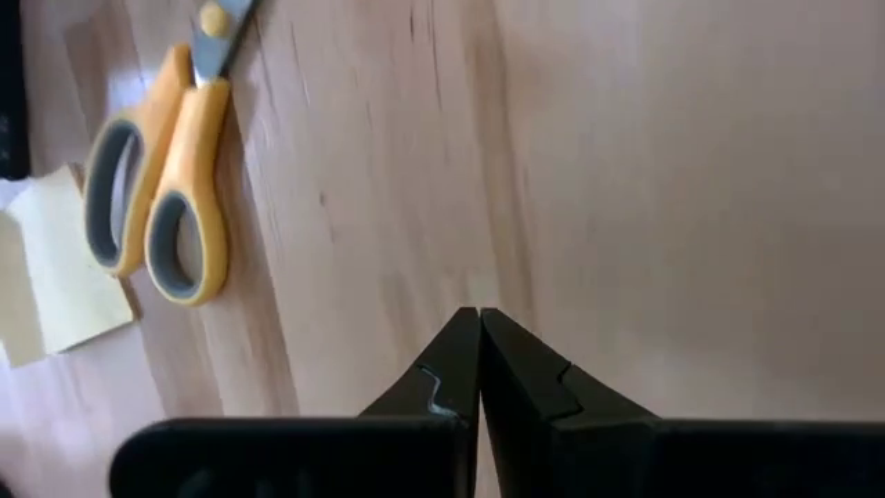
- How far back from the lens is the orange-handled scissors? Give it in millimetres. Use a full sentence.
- The distance from the camera to the orange-handled scissors is 162 mm.
